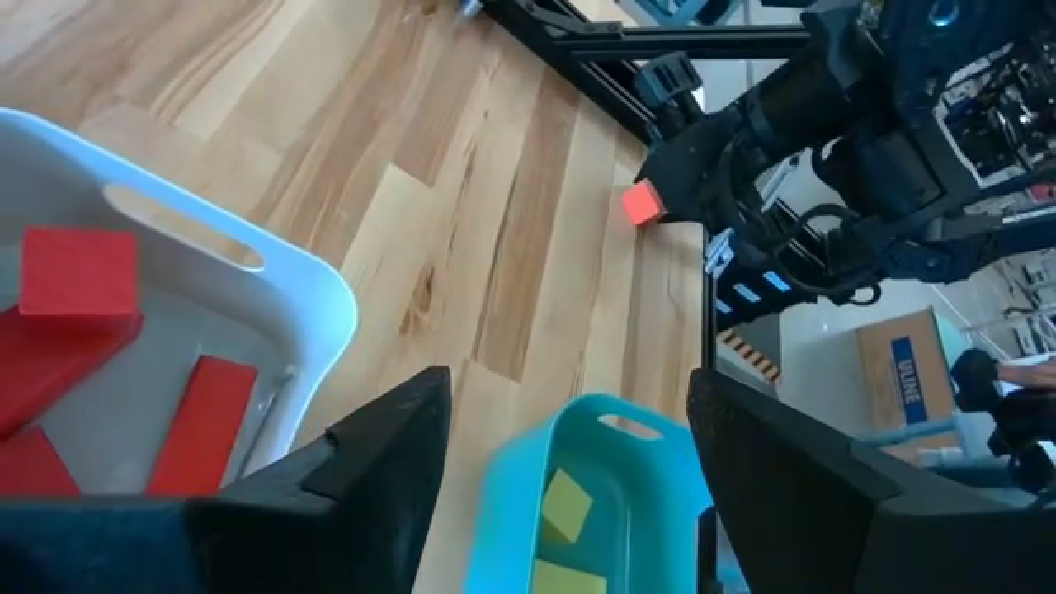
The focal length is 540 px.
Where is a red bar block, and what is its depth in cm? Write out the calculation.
Location: (78, 294)
Edge pixels: (78, 230), (78, 327)
Size in pixels = 327 − 230 = 97 px
Physical size ≈ 3.2 cm
Depth = focal length × physical size ÷ size in pixels = 540 × 3.2 ÷ 97 = 17.8 cm
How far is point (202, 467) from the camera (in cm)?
21.4
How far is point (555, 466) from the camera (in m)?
0.337
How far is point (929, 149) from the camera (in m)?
0.329
